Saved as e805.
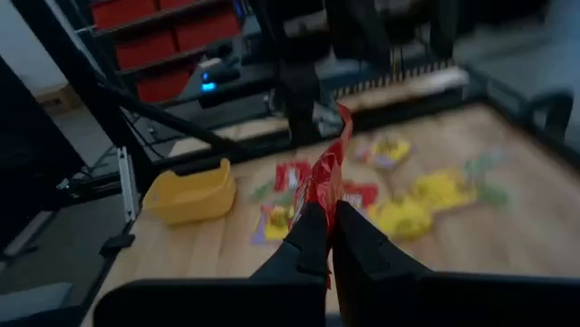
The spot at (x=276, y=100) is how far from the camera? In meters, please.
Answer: ~0.58 metres
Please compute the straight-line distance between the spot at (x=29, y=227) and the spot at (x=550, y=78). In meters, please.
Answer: ~3.82 metres
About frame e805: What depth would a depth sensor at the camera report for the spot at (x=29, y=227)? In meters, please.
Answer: ~2.13 metres
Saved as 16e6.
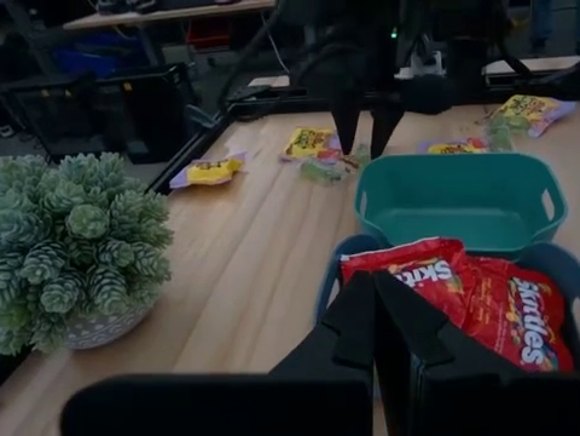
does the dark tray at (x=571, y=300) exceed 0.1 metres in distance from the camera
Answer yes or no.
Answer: yes
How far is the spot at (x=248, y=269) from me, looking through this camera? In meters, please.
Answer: ~0.36 metres
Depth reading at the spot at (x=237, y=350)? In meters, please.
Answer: ~0.29 metres
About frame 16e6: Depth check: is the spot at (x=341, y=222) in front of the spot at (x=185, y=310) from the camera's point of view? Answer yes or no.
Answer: no
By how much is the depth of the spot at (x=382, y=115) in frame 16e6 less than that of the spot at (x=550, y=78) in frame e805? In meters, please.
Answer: 1.60 metres
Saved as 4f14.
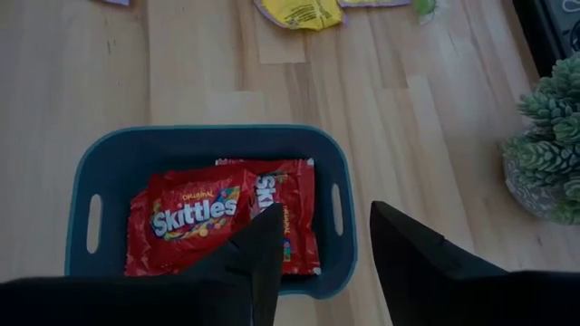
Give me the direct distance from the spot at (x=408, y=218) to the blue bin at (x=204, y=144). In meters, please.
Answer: ~0.14 metres
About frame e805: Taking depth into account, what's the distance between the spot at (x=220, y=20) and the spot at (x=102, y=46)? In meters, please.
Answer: ~1.06 metres
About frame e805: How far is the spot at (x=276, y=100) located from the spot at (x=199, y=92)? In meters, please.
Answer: ~0.40 metres
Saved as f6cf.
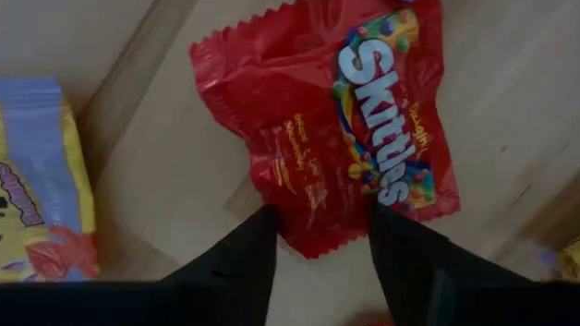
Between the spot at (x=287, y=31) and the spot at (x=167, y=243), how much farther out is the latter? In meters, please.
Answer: ~0.03 metres
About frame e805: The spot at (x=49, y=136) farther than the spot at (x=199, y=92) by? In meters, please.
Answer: ~1.84 metres
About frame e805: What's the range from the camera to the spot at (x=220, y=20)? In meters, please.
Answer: ~2.39 metres
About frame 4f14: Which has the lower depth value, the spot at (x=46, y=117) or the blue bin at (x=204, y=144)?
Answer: the blue bin at (x=204, y=144)
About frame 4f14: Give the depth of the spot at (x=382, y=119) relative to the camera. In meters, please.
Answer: ~0.27 metres
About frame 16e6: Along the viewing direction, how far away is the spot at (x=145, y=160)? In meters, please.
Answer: ~2.61 metres
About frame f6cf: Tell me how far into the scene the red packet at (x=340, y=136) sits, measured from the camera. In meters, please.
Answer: ~0.09 metres
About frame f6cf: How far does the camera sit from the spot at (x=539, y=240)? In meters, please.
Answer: ~0.11 metres
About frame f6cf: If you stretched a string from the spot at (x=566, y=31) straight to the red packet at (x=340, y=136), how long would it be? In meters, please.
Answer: ~0.08 metres
